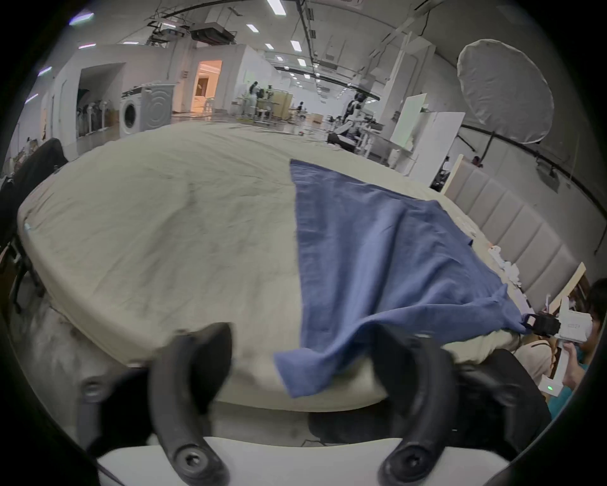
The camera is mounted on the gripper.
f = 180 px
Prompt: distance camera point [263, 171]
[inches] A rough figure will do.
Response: about 13 inches

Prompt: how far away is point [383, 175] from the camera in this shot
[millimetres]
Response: about 647 millimetres

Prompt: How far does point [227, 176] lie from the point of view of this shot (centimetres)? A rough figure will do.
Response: about 29 centimetres

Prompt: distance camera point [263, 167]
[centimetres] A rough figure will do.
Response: about 36 centimetres

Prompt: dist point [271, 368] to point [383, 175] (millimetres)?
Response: about 738 millimetres

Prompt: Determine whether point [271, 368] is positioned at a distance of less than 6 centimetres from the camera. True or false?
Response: false

